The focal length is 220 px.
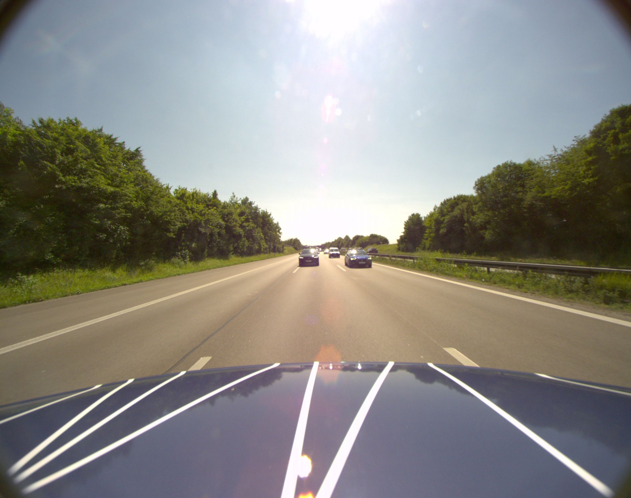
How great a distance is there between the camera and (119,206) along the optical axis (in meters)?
15.0

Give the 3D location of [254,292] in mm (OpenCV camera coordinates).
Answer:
(-2512, 1647, 8874)

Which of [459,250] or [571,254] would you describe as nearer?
[571,254]

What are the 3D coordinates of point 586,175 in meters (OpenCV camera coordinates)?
(27.09, -7.62, 22.27)

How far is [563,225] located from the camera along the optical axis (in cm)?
2915

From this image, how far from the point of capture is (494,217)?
34.4 metres

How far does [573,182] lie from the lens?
911 inches

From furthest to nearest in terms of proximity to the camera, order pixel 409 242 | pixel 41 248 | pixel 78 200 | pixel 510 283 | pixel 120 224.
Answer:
pixel 409 242 → pixel 120 224 → pixel 78 200 → pixel 41 248 → pixel 510 283

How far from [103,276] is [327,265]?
16.2 meters

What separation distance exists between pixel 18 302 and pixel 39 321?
3.64m

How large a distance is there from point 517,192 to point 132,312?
45.4 meters

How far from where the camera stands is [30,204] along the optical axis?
1110cm

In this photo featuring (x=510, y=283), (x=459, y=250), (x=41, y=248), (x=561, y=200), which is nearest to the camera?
(x=510, y=283)

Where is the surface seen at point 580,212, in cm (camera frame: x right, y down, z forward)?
(2984, -440, 2506)

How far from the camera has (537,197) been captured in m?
28.9

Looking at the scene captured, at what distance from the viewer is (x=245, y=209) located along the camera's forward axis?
46.4 metres

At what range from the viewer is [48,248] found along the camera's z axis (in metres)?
11.2

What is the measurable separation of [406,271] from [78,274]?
62.9 ft

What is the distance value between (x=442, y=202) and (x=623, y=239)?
35.1 meters

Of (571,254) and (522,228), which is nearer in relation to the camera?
(571,254)

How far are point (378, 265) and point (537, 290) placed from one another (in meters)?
12.5

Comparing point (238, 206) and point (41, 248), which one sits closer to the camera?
point (41, 248)

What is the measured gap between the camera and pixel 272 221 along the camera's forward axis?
68.2 meters
